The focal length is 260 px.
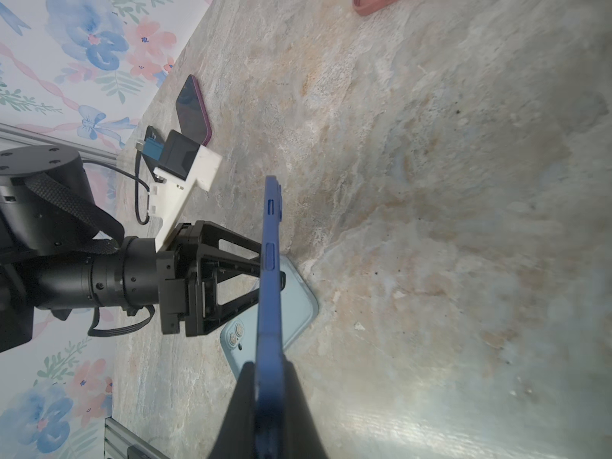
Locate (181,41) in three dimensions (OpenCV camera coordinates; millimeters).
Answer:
(-266, -374, 513)

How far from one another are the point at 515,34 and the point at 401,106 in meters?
0.07

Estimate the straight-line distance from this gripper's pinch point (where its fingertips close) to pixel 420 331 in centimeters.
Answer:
14.5

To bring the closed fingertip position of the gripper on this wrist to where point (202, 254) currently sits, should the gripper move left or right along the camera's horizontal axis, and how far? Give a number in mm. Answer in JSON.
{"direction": "left", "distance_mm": 61}

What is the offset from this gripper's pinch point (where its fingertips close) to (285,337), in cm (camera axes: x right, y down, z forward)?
(-0.8, 5.7, 17.9)

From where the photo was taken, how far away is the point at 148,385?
1.542 ft

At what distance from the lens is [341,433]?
0.744 ft

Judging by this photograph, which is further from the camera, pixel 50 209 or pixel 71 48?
pixel 71 48

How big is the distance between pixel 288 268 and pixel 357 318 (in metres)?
0.09

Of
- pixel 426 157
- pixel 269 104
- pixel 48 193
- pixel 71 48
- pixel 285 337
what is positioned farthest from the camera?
pixel 71 48

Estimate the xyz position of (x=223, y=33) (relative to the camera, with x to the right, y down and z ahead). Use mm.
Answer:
(-136, -300, 405)

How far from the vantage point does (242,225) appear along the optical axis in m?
0.33

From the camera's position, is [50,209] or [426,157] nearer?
[50,209]

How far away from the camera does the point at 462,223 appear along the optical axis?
19.1cm

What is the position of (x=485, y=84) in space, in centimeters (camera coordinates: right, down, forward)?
(11.6, -8.9, 19.1)

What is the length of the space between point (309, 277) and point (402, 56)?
0.20m

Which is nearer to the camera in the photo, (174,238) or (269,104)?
(174,238)

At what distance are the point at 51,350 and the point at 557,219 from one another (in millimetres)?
923

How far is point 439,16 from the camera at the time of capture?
0.696 ft

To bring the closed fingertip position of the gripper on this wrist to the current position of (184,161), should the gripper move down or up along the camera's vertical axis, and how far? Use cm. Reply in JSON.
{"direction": "up", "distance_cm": 10.1}

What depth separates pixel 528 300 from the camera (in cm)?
16.9

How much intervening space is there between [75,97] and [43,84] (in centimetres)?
6.1

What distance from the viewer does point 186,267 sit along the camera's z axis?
0.655ft

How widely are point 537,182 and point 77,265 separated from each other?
0.32m

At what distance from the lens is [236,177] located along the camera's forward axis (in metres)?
0.35

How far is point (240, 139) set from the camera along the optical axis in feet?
1.16

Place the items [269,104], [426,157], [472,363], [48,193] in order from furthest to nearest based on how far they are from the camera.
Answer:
[269,104]
[426,157]
[472,363]
[48,193]
